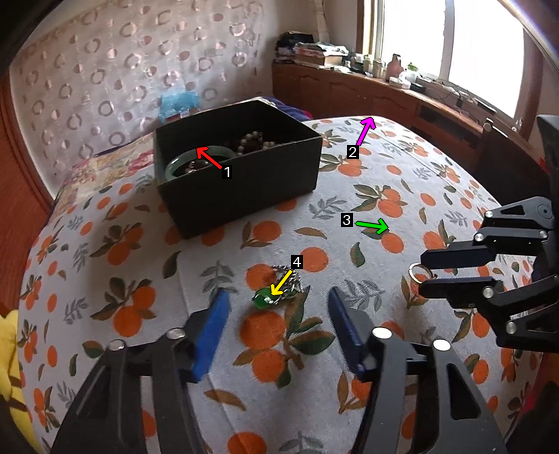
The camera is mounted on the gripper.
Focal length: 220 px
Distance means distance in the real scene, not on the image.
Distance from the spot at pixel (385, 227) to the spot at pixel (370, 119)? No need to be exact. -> 285 millimetres.
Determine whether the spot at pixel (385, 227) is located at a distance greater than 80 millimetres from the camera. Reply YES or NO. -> YES.
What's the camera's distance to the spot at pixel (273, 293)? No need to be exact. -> 127 millimetres.
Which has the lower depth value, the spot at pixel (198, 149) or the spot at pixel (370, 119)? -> The spot at pixel (198, 149).
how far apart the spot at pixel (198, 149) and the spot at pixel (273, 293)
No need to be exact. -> 170 millimetres.
